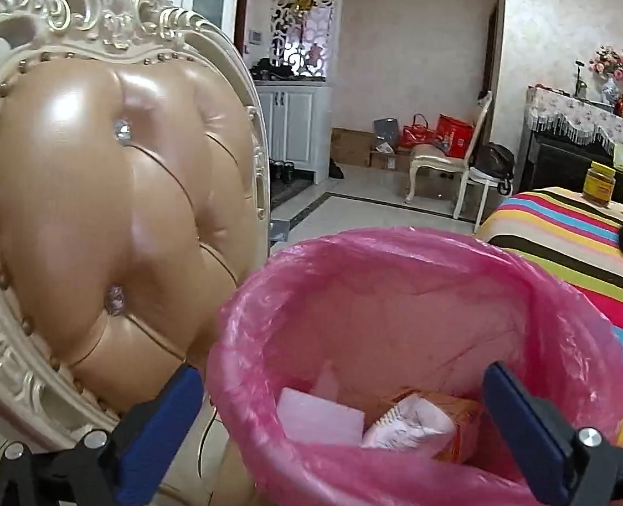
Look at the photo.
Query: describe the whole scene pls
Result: A pink-lined bin with a few bits of trash sits between the gripper fingers, with a tan tufted chair in a carved cream frame on the left. On the right is a table with a striped cloth and a yellow jar on it. Behind are a tiled floor, a white cabinet, a small chair and some red bags by the wall.
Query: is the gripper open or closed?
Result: open
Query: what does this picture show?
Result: A gripper's two fingers reaching over a trash bin with a pink plastic liner, next to an ornate tufted chair in a home.
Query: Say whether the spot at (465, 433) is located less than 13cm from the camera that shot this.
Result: No.
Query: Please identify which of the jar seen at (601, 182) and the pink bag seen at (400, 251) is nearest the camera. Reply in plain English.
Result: the pink bag
